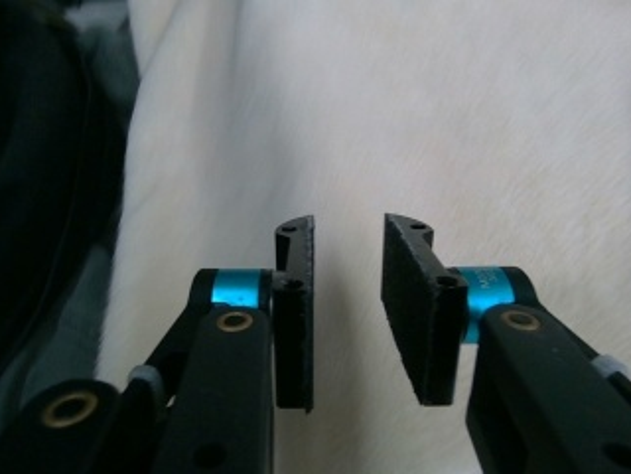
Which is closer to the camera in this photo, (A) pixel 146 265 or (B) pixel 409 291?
(B) pixel 409 291

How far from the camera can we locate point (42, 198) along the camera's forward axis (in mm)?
232

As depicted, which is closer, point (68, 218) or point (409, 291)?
point (409, 291)

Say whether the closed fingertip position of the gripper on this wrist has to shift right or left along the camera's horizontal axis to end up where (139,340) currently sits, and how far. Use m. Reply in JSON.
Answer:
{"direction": "left", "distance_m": 0.079}

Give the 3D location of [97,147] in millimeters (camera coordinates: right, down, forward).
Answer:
(-141, -58, 272)

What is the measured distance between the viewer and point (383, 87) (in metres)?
0.210

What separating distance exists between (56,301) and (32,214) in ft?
0.161

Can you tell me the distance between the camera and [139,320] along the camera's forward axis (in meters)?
0.178

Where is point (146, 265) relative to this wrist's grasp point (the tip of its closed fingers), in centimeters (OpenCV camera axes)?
(-8.1, 0.4, 7.6)

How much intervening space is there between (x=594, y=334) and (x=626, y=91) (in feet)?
0.383

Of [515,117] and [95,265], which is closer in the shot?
[515,117]

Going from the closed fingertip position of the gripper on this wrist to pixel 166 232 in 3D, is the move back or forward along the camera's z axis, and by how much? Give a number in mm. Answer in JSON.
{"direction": "forward", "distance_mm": 82}

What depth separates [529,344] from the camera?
0.066 meters

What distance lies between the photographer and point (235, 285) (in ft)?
0.281

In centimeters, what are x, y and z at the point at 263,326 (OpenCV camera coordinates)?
(-0.9, 1.5, 7.0)

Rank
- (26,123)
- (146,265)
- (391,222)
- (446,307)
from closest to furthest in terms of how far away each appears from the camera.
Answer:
(446,307) < (391,222) < (146,265) < (26,123)

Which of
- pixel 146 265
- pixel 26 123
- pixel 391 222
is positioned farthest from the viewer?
pixel 26 123

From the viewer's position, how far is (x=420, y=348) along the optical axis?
86mm

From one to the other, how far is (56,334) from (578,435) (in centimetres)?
24.1

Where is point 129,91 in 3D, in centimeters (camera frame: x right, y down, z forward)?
(-13.1, -10.1, 29.5)

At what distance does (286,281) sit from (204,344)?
2.3 centimetres

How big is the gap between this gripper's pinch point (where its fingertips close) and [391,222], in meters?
0.019

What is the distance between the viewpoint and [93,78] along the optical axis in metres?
0.293

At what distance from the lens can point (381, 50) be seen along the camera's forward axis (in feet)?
0.726

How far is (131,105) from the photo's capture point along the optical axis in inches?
11.52

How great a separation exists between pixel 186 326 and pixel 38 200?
20.3 centimetres
